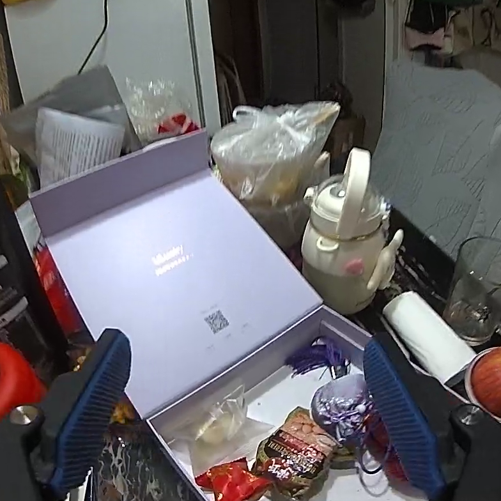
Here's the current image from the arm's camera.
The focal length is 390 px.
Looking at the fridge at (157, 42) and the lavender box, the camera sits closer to the lavender box.
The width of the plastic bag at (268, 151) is 14.5 centimeters.
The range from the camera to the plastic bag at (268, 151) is 48.6 centimeters.
